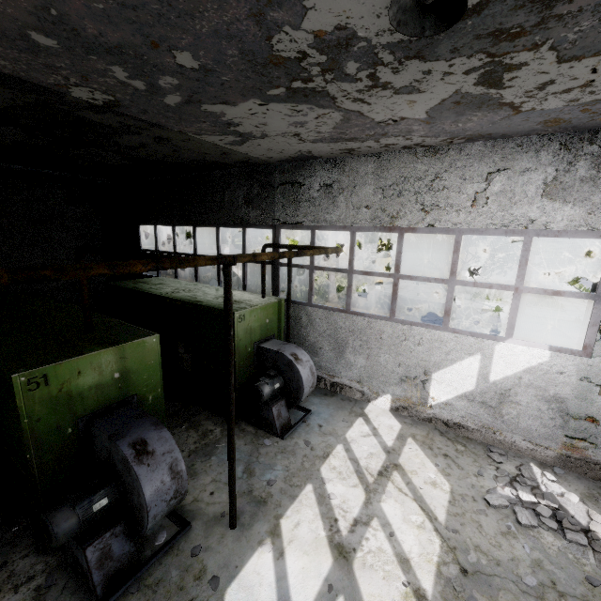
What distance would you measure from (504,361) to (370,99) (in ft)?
20.2

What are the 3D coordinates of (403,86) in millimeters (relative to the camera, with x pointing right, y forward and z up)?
(1426, 4168, 2963)

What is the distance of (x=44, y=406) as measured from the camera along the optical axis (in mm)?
4176

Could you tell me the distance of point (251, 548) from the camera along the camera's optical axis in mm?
4746

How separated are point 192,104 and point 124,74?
112 cm

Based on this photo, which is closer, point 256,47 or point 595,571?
point 256,47

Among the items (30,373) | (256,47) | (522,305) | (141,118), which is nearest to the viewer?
(256,47)

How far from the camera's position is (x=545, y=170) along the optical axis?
5.94 metres

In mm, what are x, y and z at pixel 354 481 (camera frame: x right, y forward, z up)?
(1097, 6105, -3673)

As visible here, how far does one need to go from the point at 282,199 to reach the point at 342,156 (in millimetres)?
2239

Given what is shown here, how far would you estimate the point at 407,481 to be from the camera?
615 cm

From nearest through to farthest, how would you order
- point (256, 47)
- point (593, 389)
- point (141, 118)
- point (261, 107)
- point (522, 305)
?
point (256, 47)
point (261, 107)
point (141, 118)
point (593, 389)
point (522, 305)

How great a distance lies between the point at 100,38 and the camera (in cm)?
332

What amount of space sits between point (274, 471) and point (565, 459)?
6344mm

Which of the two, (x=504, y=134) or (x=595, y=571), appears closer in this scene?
(x=595, y=571)

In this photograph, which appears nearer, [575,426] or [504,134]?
[504,134]

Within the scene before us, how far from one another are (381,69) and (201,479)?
7486 mm

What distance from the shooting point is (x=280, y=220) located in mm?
9500

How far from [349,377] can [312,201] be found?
539 centimetres

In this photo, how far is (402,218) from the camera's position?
753 cm

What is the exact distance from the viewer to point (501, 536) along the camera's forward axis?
200 inches

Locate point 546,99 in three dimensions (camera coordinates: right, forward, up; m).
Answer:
(3.59, 4.39, 2.94)

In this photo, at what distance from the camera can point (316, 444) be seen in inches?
280
